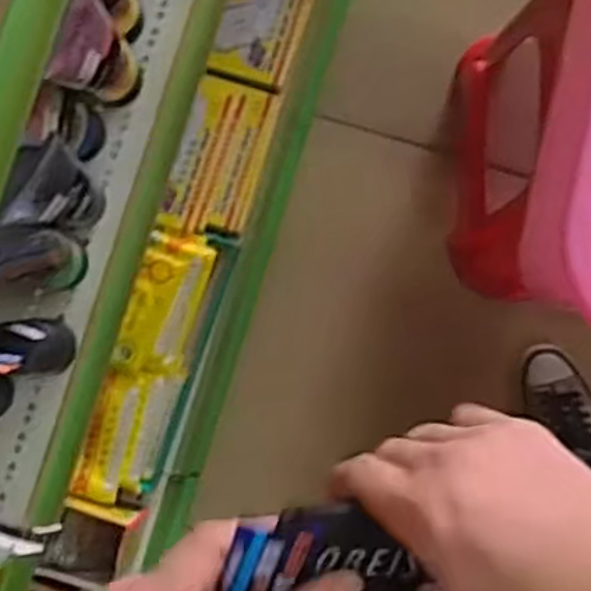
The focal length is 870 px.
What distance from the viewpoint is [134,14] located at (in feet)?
2.23

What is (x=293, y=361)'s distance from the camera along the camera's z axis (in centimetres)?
117.4

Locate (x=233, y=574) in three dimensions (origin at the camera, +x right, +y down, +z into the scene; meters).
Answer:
(-0.023, 0.106, 0.338)

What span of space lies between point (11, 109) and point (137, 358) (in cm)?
59.3

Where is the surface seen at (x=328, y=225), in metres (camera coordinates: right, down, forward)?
(0.044, -0.096, 1.165)

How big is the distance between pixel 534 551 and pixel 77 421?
1.617 ft

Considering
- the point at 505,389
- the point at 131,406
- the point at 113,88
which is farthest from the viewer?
the point at 505,389

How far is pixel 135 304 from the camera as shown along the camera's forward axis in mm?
970

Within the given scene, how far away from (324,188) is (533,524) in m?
0.88

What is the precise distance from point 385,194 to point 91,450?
0.50m

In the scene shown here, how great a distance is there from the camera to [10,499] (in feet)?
2.34

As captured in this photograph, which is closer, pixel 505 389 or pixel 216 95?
pixel 216 95

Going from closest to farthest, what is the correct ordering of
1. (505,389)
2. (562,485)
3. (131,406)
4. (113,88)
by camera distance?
1. (562,485)
2. (113,88)
3. (131,406)
4. (505,389)

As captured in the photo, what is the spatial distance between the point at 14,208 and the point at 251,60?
19.42 inches

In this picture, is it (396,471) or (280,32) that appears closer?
(396,471)

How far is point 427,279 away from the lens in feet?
3.83

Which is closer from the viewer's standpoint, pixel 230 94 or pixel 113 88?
pixel 113 88

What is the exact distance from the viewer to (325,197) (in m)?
1.16

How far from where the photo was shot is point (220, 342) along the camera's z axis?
1.07m

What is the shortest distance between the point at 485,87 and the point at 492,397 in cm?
40.8

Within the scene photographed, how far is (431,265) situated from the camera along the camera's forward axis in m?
1.16

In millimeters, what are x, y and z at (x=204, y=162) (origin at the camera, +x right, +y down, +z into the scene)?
(-107, -157, 1009)

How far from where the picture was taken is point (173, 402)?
3.379ft
